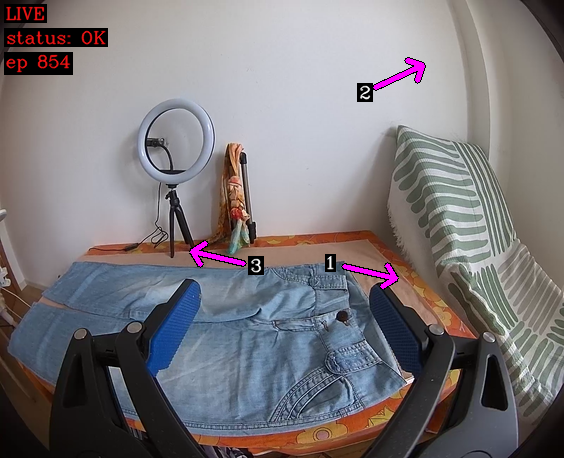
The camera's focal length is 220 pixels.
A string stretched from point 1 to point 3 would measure sixty-one centimetres.
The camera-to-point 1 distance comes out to fifty-one centimetres.
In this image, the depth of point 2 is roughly fifty-seven centimetres.
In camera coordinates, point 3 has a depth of sixty-five centimetres.
